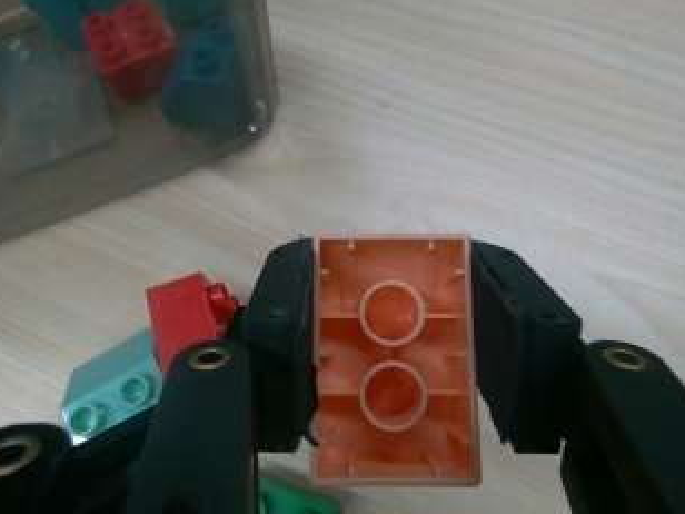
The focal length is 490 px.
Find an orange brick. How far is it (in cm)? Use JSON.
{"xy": [394, 357], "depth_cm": 9.1}
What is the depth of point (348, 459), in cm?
8.7
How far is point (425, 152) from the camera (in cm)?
20.7
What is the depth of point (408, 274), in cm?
9.4
